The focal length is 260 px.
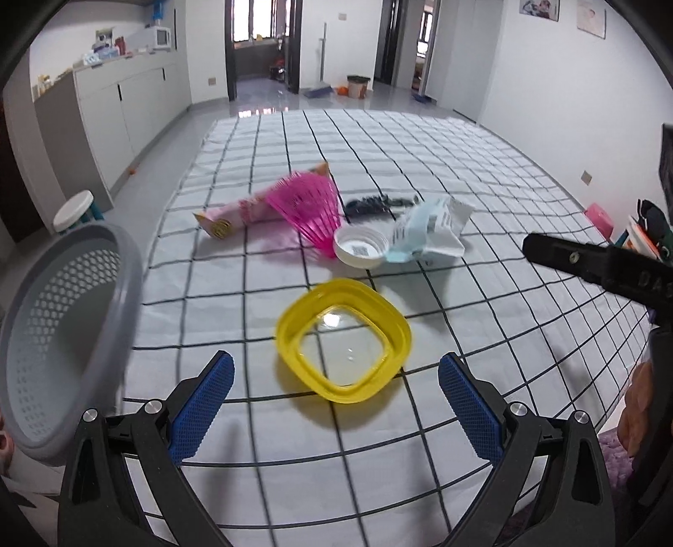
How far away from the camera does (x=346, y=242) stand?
193 millimetres

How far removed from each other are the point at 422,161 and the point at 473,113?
3.107 metres

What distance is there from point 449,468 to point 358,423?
6.4 cm

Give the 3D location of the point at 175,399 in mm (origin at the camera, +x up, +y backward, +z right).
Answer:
(-40, -69, -55)

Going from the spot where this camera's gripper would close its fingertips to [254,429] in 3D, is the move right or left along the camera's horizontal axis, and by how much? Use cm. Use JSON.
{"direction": "left", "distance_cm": 4.6}

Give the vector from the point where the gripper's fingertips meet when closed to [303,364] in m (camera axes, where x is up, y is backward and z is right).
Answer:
(-0.015, -0.017, -0.020)

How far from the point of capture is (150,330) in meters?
0.150

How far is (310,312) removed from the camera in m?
0.166

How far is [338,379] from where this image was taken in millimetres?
146

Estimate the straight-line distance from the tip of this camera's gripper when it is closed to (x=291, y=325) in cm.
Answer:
3.7

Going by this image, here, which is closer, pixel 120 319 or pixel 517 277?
pixel 120 319

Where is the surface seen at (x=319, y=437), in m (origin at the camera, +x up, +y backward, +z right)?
(-0.085, -0.122, -0.009)

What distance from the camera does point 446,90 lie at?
2.514m

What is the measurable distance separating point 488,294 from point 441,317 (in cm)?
5.8

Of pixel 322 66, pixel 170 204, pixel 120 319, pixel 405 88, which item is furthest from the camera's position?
pixel 405 88

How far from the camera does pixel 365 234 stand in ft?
0.650

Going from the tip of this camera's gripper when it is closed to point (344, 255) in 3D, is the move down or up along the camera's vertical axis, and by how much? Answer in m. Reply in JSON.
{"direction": "up", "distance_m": 0.053}

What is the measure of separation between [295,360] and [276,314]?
4.0cm

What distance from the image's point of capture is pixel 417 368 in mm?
152

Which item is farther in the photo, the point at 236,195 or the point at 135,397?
the point at 236,195

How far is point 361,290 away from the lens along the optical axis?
0.168 meters

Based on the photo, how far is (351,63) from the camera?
221.1 cm

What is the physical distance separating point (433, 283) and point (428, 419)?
10.7 cm

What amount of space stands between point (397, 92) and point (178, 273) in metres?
4.215

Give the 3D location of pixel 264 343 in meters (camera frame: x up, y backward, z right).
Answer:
(-0.040, -0.156, -0.046)

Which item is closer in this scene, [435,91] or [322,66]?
[322,66]

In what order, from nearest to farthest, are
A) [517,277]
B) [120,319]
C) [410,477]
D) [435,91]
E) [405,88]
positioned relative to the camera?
[410,477]
[120,319]
[517,277]
[435,91]
[405,88]
